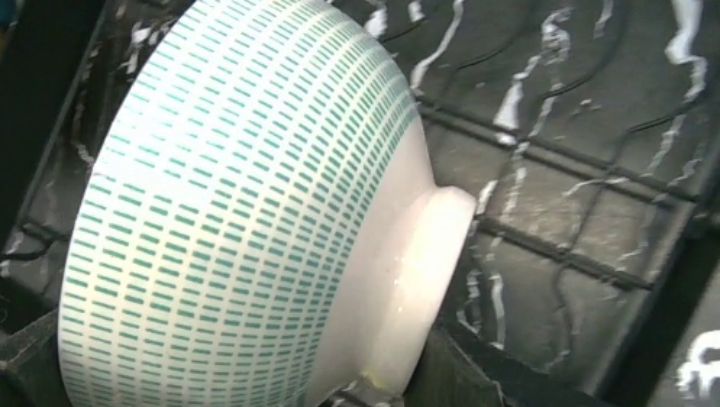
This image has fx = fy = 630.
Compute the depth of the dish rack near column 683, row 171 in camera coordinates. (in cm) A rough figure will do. around 27 cm
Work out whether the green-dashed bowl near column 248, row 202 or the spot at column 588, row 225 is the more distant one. the spot at column 588, row 225
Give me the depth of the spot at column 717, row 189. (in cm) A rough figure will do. around 27 cm
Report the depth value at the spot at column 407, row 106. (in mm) around 129 mm
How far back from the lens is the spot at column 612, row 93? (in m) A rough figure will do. around 0.28 m
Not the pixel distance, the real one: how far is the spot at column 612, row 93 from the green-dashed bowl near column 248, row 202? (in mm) around 220 mm
